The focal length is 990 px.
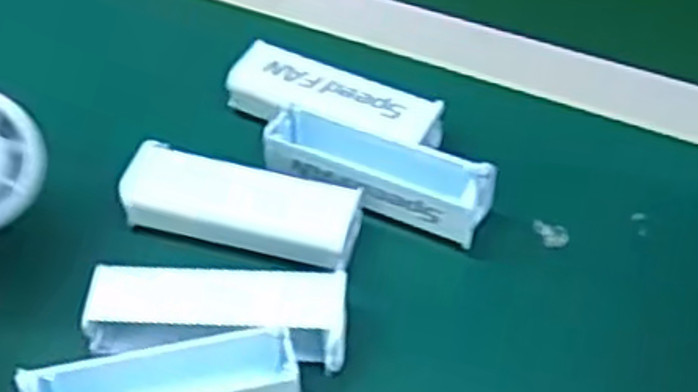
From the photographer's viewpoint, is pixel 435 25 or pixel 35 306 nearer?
pixel 35 306

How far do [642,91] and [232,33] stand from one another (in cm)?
19.7

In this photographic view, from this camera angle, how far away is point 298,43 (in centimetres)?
49.3

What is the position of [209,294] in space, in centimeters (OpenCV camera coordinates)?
(-5.6, 3.9, 39.7)

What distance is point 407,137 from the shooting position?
0.447m

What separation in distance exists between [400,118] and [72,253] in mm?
160

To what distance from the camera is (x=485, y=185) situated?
42.5 cm

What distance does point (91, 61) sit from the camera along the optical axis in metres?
0.444

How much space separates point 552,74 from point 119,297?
22.9 centimetres

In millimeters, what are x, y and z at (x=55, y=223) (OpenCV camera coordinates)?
(-130, 12, 437)

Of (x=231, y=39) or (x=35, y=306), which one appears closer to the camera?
(x=35, y=306)

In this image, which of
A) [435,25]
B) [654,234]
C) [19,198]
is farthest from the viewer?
[435,25]

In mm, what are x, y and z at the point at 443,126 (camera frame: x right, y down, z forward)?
(46, -34, 479)

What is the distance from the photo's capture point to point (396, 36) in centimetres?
48.8

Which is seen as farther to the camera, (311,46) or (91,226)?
(311,46)

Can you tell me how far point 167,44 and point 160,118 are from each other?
0.035 m

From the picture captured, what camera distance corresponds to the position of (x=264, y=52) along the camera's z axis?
0.486 meters

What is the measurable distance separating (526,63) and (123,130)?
0.196m

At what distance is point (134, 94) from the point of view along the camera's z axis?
46.0 cm

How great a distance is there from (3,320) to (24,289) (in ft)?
0.051

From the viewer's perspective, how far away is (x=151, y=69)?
46.3 cm

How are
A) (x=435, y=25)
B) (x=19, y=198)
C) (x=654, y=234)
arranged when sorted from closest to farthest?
(x=19, y=198)
(x=654, y=234)
(x=435, y=25)

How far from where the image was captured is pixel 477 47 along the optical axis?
48.7 centimetres
